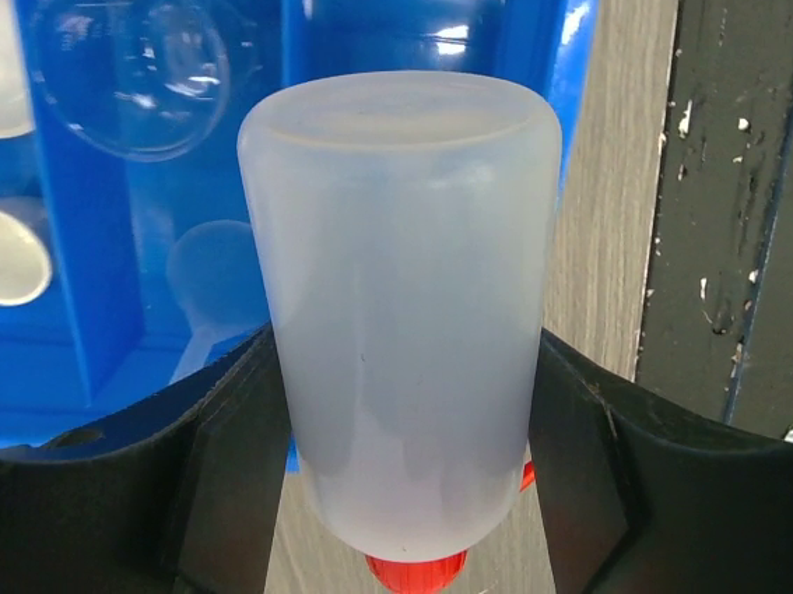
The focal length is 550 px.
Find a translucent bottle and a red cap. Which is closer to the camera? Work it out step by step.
Translucent bottle: at (402, 187), depth ≈ 8.3 cm
Red cap: at (396, 572), depth ≈ 13.4 cm
Compare the depths: 8.3 < 13.4
Closer to the camera: translucent bottle
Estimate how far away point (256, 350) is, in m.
0.113
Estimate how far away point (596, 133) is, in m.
0.257
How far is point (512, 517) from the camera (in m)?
0.372
